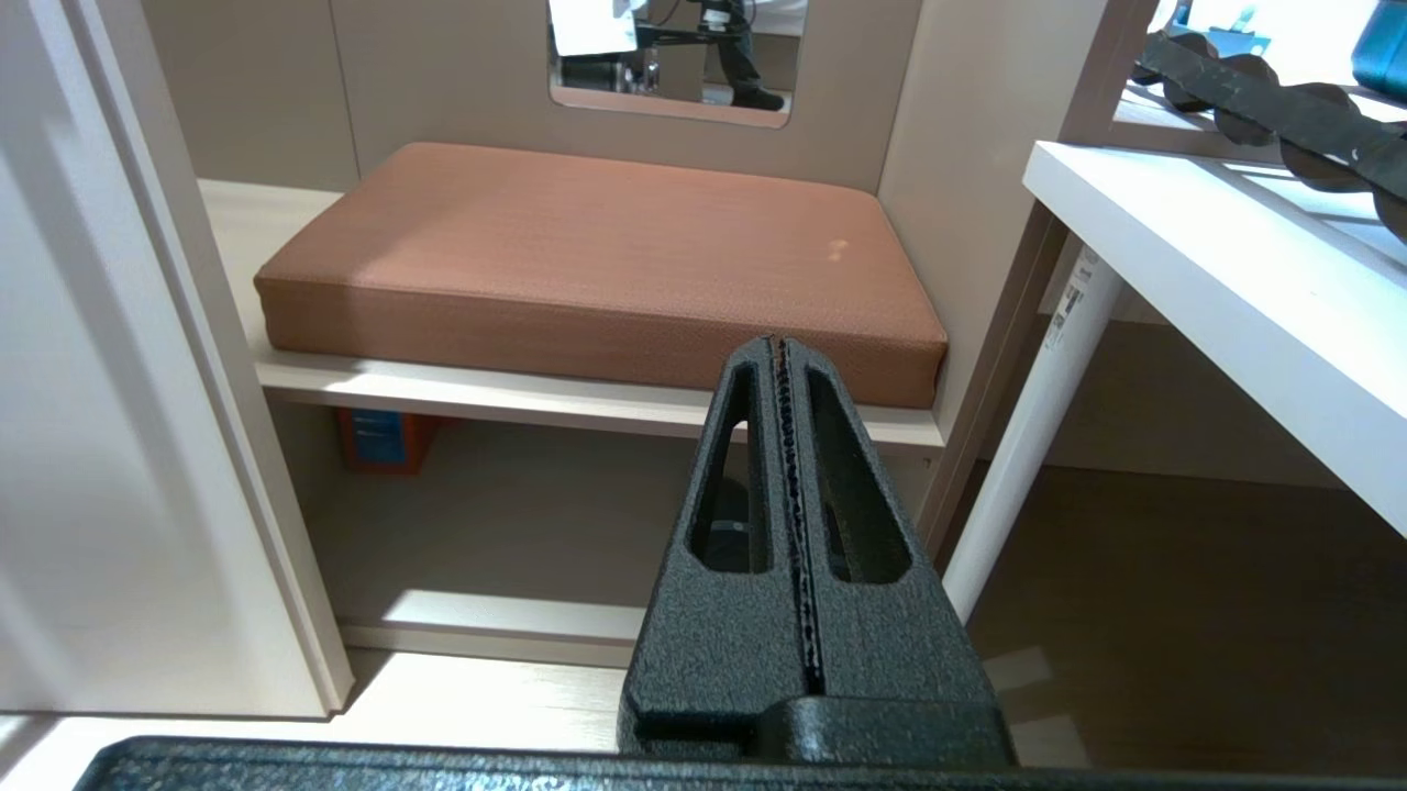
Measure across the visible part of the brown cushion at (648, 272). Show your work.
Real size ≈ 65.3 cm
Opposite edges: (292, 240), (926, 298)
Size in the image = √((926 - 292)² + (298 - 240)²) = 637 px
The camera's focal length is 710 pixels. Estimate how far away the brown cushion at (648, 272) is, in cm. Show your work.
Depth = focal length · real size / size in the image = 710 · 65.3 / 637 = 72.8 cm
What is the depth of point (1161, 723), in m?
0.938
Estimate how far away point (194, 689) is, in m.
0.781
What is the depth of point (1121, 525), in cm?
121.6
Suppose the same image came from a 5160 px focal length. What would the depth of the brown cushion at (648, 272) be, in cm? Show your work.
Depth = focal length · real size / size in the image = 5160 · 65.3 / 637 = 529.0 cm
